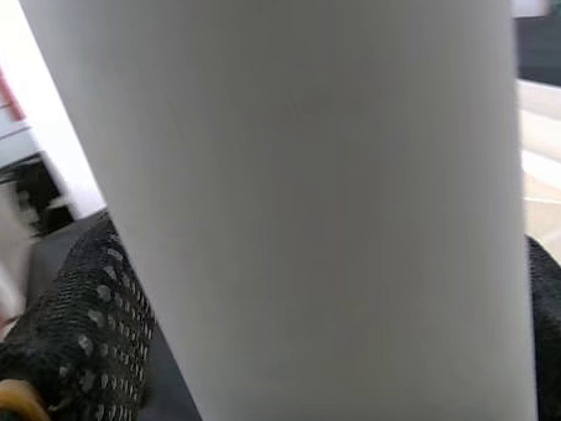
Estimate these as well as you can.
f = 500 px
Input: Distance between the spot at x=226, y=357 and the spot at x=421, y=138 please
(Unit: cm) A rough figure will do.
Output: 3cm
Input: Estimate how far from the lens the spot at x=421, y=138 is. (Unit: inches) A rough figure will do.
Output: 2in
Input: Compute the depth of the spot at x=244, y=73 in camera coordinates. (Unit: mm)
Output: 49mm
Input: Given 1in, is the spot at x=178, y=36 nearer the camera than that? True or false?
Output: false
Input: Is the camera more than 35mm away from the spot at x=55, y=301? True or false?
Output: true
